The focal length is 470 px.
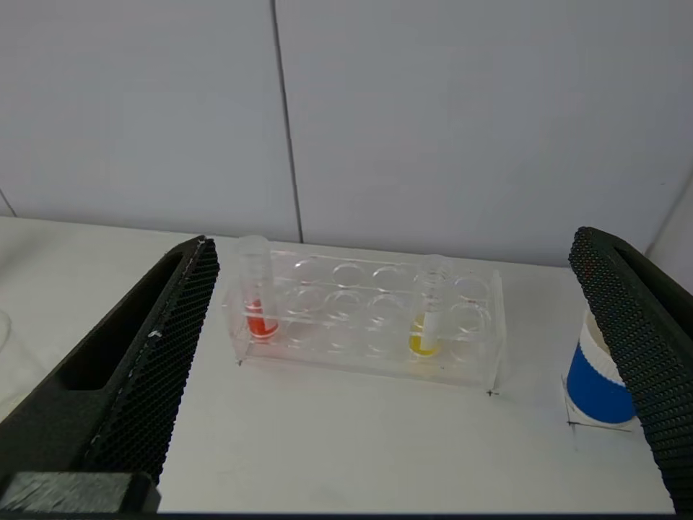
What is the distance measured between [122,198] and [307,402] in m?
0.36

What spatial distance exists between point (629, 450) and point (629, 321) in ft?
1.14

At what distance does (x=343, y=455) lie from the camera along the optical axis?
0.37m

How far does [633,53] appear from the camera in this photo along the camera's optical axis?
0.39m

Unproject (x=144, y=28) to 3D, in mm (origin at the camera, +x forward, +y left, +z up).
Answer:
(441, 188, 215)

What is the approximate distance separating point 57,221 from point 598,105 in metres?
0.64

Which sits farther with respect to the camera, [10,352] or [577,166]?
[577,166]

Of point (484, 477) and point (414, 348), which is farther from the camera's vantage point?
point (414, 348)

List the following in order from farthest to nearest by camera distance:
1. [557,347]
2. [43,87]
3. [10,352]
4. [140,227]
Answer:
[140,227], [43,87], [557,347], [10,352]

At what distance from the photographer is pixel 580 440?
373 millimetres

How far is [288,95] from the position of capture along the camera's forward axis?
461 mm

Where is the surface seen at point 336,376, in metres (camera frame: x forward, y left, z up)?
(0.427, 0.009, -0.106)

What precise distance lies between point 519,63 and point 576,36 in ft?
0.16

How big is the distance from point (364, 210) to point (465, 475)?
296 mm

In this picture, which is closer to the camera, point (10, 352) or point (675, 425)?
point (675, 425)

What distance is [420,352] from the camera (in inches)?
15.69

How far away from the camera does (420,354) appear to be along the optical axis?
1.312 feet

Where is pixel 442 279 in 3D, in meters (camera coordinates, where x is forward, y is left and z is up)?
(0.414, -0.085, -0.018)

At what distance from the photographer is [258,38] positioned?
43.0 cm

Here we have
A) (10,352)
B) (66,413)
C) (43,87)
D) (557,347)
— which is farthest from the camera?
(43,87)

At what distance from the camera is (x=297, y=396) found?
16.28 inches

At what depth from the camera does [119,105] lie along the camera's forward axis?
1.643 ft

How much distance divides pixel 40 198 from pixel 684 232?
0.76 metres
